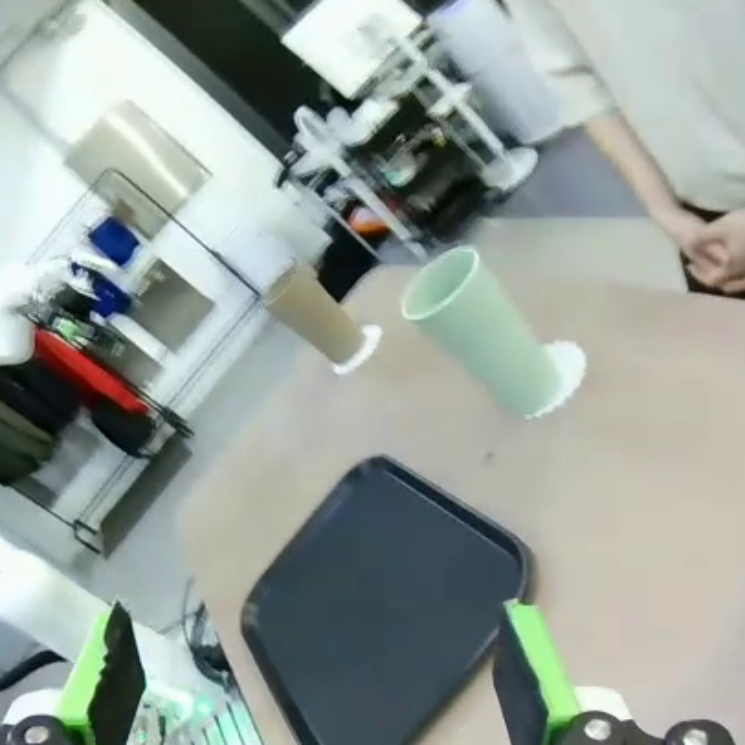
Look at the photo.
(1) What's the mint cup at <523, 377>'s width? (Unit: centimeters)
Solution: The mint cup at <523, 377>: about 7 centimeters.
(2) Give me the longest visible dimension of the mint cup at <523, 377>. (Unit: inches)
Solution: About 7 inches.
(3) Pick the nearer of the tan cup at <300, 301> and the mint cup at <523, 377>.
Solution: Going with the mint cup.
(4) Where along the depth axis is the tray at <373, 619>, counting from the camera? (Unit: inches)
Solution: 24 inches or so.
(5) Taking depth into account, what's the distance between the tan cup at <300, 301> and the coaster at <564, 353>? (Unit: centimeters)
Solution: Roughly 41 centimeters.
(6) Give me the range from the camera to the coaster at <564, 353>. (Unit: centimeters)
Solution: It's roughly 63 centimeters from the lens.
